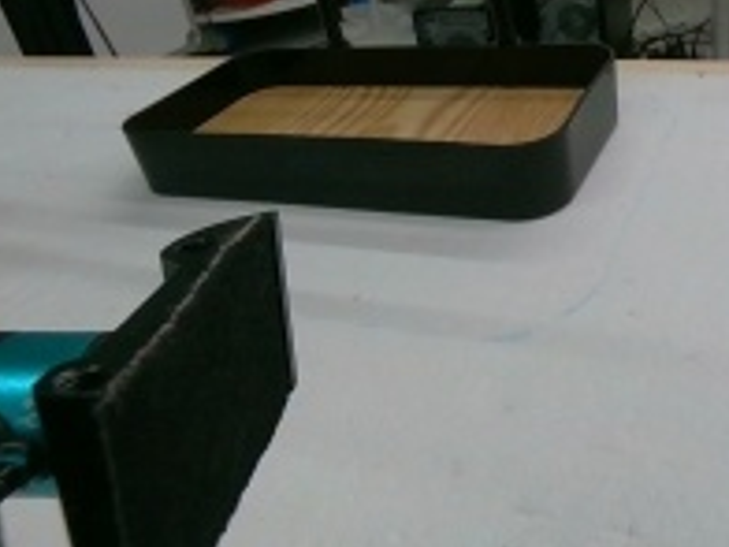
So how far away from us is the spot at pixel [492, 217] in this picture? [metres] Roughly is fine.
0.29
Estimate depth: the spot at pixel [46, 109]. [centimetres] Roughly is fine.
51
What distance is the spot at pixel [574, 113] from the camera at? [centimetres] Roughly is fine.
27
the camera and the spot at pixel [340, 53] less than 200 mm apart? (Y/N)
N
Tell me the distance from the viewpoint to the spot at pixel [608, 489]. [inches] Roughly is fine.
7
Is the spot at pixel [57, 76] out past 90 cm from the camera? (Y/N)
N
